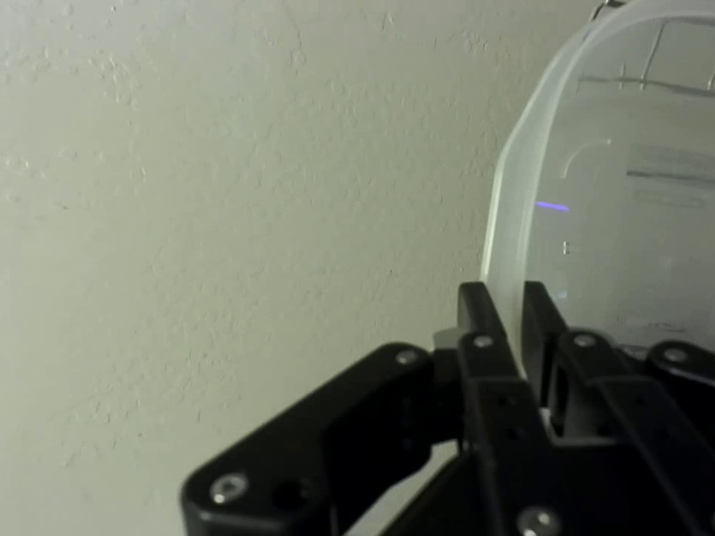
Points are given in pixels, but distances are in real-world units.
Query: How far is the point at (x=59, y=91) located from the point at (x=89, y=374)?
Result: 21.6 centimetres.
Query: Which is farther out, the point at (x=59, y=91) or the point at (x=456, y=225)?
Result: The point at (x=456, y=225).
Query: Estimate how far from the lens the point at (x=188, y=100) is.
Result: 45.5 centimetres.
Query: Could you estimate how far the point at (x=280, y=241) is from the camera?
Result: 47.2 centimetres.
Query: From this vantage point, how far off is the point at (x=89, y=374)?
Result: 43.8 centimetres.
Query: depth from camera for the point at (x=308, y=44)
Result: 47.8 centimetres.
Query: Camera-to-point at (x=319, y=41) range?
Result: 48.0 centimetres.
Query: distance between the point at (x=188, y=100) and the point at (x=456, y=225)?
Result: 25.5 centimetres.
